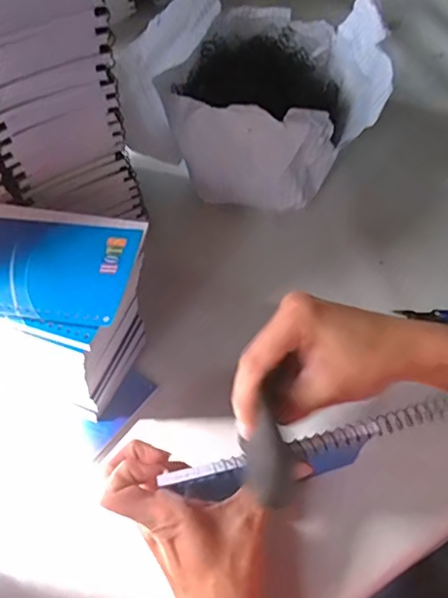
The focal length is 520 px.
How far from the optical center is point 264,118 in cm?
44.2

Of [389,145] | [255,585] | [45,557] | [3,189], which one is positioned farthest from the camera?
[389,145]

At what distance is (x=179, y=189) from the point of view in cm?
51.3

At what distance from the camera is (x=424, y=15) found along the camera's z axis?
0.680m

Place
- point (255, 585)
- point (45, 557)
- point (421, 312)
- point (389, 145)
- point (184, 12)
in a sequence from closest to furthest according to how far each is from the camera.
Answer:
1. point (255, 585)
2. point (45, 557)
3. point (421, 312)
4. point (184, 12)
5. point (389, 145)

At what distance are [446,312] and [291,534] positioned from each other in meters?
0.222

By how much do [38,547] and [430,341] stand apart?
0.288 metres

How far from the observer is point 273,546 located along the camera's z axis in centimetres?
33.3

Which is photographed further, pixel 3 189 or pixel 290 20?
pixel 290 20

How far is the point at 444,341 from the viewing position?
0.300 metres

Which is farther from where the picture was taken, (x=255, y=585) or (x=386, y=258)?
(x=386, y=258)

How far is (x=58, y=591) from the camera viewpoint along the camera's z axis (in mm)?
327

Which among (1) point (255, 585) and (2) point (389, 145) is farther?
(2) point (389, 145)

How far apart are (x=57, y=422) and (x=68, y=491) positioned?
0.176 feet

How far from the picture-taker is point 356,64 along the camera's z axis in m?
0.526

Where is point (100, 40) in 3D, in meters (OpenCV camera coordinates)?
(-0.081, -0.167, 0.350)

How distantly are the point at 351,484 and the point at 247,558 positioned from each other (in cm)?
11.5

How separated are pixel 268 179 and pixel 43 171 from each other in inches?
7.64

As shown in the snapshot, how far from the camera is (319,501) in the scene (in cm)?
35.4

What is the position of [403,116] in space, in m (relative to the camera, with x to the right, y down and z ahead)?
(0.190, -0.192, 0.581)

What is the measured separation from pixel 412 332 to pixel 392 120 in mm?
351

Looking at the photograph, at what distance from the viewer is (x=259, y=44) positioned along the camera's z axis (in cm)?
54.6

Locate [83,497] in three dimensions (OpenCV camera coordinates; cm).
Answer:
(-10.1, 14.3, 36.1)
